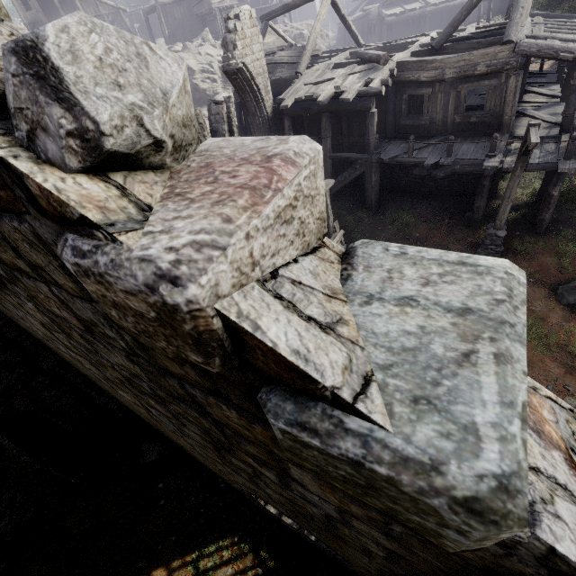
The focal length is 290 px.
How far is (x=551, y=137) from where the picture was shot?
454 inches

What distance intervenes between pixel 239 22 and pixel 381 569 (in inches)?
682

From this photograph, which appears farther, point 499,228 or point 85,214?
point 499,228

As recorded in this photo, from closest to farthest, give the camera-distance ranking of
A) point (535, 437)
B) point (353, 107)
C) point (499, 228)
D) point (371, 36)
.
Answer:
point (535, 437) → point (499, 228) → point (353, 107) → point (371, 36)

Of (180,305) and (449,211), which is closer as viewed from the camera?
(180,305)

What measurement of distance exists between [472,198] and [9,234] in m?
17.0

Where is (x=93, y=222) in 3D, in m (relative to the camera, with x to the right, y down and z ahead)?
(-0.54, -0.18, 0.80)

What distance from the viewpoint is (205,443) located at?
286 centimetres

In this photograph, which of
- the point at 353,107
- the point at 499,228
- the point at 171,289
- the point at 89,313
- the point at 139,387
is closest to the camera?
the point at 171,289

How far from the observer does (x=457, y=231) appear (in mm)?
12930

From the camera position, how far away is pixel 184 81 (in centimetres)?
106

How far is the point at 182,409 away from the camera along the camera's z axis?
2135mm

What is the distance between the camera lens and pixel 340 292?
3.65ft

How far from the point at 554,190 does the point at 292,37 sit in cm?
3512

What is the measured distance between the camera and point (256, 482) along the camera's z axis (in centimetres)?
302

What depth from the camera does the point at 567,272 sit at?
403 inches

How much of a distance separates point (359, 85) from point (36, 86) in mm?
14477

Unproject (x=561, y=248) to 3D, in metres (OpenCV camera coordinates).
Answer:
(10.37, -1.49, 10.94)

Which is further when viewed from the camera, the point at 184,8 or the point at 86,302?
the point at 184,8

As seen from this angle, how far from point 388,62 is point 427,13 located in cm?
2813

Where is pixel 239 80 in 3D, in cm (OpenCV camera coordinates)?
(-219, -943, 1309)

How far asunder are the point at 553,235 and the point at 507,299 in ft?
47.9

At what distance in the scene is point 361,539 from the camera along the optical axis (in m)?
2.18
